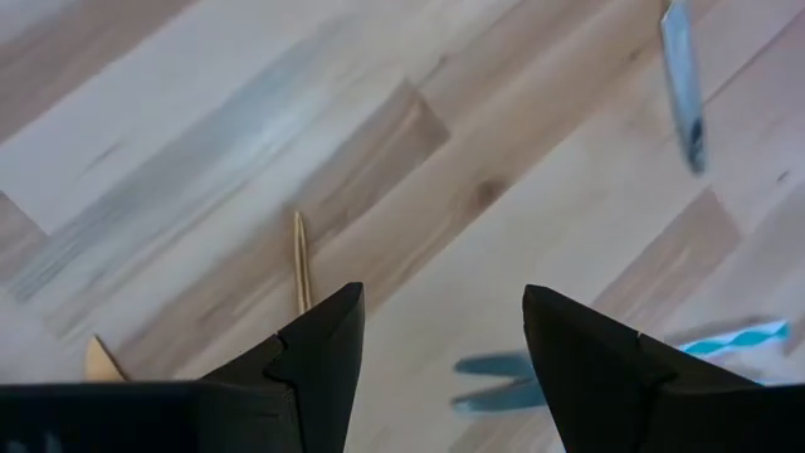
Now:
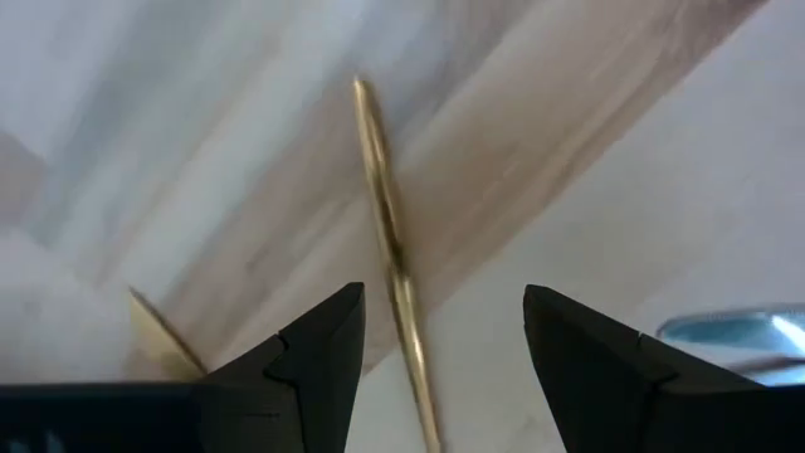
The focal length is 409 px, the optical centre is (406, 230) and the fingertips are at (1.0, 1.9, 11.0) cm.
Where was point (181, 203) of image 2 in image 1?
[157, 273]
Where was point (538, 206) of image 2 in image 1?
[391, 290]
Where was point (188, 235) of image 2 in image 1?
[156, 296]
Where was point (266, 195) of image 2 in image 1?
[223, 273]
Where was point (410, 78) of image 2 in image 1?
[325, 214]
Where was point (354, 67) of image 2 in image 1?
[291, 207]
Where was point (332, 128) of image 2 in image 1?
[274, 237]
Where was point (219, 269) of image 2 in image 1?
[175, 323]
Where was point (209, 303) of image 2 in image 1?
[160, 347]
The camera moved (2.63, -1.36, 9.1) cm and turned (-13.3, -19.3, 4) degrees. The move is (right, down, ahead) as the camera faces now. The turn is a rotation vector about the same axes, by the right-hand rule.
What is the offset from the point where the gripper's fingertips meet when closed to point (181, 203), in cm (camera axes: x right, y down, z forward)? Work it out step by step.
In image 1: (157, 273)
Lens distortion: small
Without the rotation = (157, 273) rotated by (13.3, 19.3, -4) degrees = (319, 188)
Parallax in x = 319 - 181 = 138 px
Pixels from centre = 319 - 406 = -87 px
Depth = (focal length * move right - pixels from centre * move ahead) / parallax = (409 * 2.63 - (-87) * 9.1) / 138 = (1075.67 - (-791.7)) / 138 = 1867.37 / 138 = 13.5 cm
Right of the camera = (x - centre x) * depth / focal length = (181 - 406) * 13.5 / 409 = -7.4 cm
Down from the camera = (y - centre y) * depth / focal length = (203 - 230) * 13.5 / 409 = -0.9 cm
Offset = (right, down, depth) - fingertips = (-7.4, -0.9, 13.5) - (1.0, 1.9, 11.0) = (-8.4, -2.8, 2.5) cm
Between the fingers? no
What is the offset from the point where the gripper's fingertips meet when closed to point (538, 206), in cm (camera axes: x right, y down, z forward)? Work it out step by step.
In image 1: (391, 290)
Lens distortion: small
Without the rotation = (391, 290) rotated by (13.3, 19.3, -4) degrees = (534, 190)
Parallax in y = 190 - 206 = -16 px
Pixels from centre = 190 - 230 = -40 px
Depth = (focal length * move down - pixels from centre * move ahead) / parallax = (409 * (-1.36) - (-40) * 9.1) / (-16) = (-556.24 - (-364)) / (-16) = -192.24 / (-16) = 12.0 cm
Right of the camera = (x - centre x) * depth / focal length = (538 - 406) * 12.0 / 409 = 3.9 cm
Down from the camera = (y - centre y) * depth / focal length = (206 - 230) * 12.0 / 409 = -0.7 cm
Offset = (right, down, depth) - fingertips = (3.9, -0.7, 12.0) - (1.0, 1.9, 11.0) = (2.9, -2.6, 1.0) cm
Between the fingers? no
